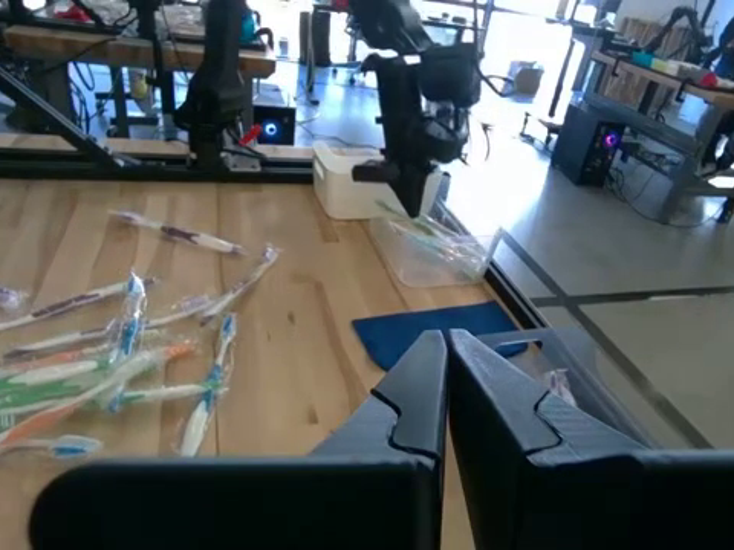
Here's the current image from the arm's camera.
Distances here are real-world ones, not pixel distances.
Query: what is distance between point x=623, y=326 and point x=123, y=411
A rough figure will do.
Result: 7 ft.
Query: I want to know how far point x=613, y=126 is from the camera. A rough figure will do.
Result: 11 ft.
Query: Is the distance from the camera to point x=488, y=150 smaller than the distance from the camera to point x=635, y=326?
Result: No.
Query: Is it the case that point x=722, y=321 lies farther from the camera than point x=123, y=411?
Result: Yes.
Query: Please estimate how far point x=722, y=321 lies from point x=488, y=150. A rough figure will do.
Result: 7 ft.
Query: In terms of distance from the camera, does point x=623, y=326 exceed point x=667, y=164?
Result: No.
